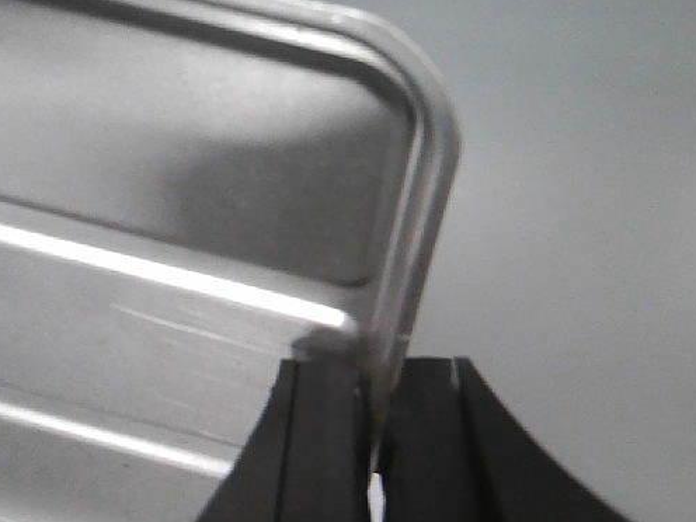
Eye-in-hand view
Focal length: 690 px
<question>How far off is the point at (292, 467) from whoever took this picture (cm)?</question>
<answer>8.9 cm.</answer>
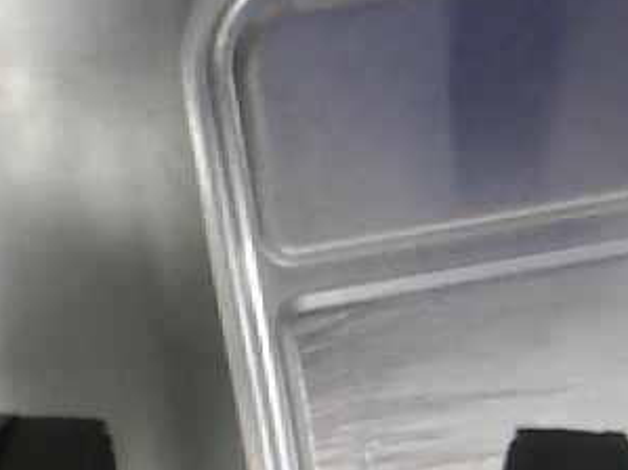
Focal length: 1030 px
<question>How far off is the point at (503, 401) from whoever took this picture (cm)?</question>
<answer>17.6 cm.</answer>
